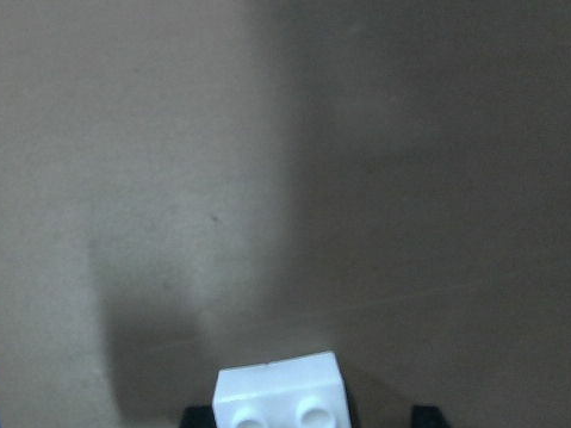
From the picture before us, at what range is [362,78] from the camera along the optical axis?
146mm

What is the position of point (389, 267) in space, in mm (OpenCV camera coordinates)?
(28, 15, 152)

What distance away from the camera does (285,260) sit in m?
0.15

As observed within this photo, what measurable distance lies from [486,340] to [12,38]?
15.1 cm

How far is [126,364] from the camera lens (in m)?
0.15

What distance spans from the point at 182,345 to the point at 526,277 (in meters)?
0.10

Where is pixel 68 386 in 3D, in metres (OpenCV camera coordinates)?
(-0.061, 0.049, 0.154)

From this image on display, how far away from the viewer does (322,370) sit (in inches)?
5.65

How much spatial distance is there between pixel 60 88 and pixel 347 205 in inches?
3.22

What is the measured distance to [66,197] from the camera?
0.485ft

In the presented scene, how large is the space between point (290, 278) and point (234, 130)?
0.04 meters

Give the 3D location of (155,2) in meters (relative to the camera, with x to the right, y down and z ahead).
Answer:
(-0.033, -0.054, 0.143)

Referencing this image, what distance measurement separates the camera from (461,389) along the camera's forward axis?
6.17 inches

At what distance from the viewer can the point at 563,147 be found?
150mm

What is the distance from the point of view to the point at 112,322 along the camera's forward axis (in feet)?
0.50

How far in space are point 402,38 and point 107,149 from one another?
82 millimetres

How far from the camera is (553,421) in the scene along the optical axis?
0.519ft

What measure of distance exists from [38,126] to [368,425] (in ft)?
0.40
